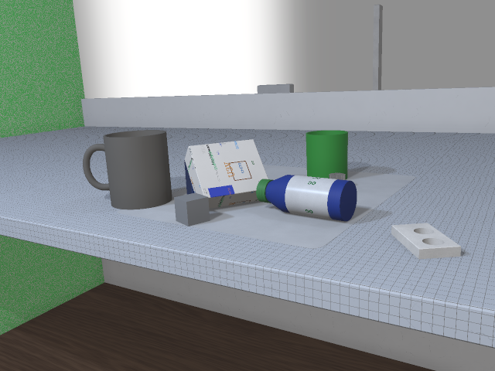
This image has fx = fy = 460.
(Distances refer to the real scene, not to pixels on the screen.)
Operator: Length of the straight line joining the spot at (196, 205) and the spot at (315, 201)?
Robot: 13.7 cm
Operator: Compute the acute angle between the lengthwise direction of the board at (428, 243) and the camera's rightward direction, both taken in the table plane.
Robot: 87 deg
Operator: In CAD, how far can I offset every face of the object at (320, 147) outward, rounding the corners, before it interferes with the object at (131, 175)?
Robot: 22.2 cm
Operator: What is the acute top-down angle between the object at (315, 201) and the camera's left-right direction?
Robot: 36 deg
